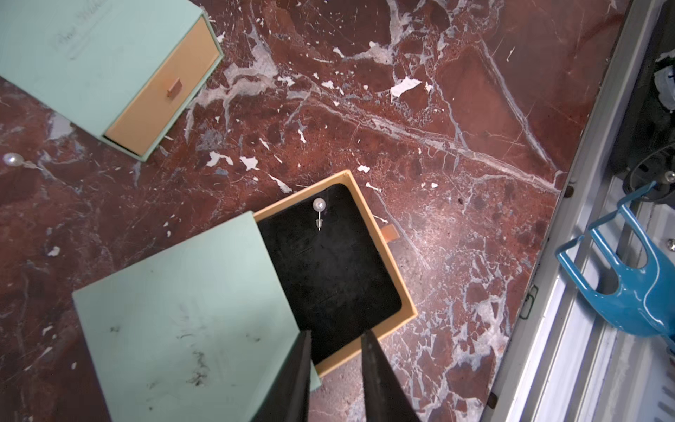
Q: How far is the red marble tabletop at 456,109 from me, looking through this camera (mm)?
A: About 193 millimeters.
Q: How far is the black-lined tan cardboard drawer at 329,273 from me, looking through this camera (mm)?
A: About 141 millimeters.
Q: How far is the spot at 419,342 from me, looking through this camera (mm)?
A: About 162 millimeters.
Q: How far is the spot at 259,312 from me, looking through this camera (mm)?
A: About 120 millimeters.
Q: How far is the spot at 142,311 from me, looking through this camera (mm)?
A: About 115 millimeters.
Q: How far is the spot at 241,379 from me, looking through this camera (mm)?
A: About 115 millimeters.
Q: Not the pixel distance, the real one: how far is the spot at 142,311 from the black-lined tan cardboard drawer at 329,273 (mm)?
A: About 95 millimeters.
